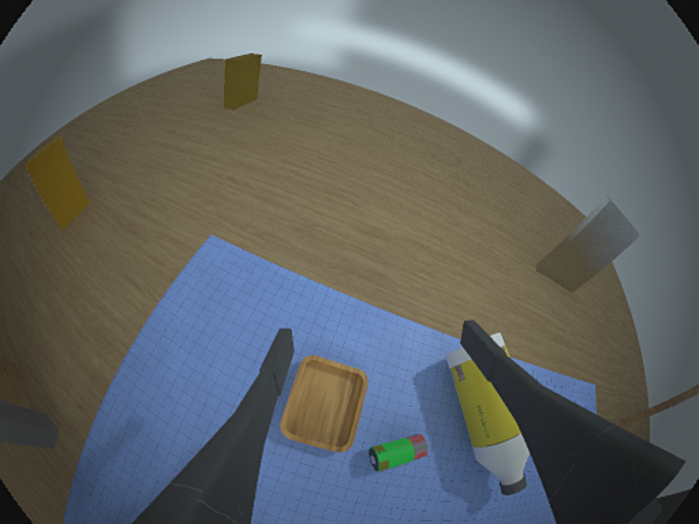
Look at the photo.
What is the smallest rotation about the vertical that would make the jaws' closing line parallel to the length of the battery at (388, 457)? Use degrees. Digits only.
9
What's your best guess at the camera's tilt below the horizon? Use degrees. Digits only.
52
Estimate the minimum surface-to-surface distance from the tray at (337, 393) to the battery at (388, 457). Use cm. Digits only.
2
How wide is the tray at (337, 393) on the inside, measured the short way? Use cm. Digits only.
6
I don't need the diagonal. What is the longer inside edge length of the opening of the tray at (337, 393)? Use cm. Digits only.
7
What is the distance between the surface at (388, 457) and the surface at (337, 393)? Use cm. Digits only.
8
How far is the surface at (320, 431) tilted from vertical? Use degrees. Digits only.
89
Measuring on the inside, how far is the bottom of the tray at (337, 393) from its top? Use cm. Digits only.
1
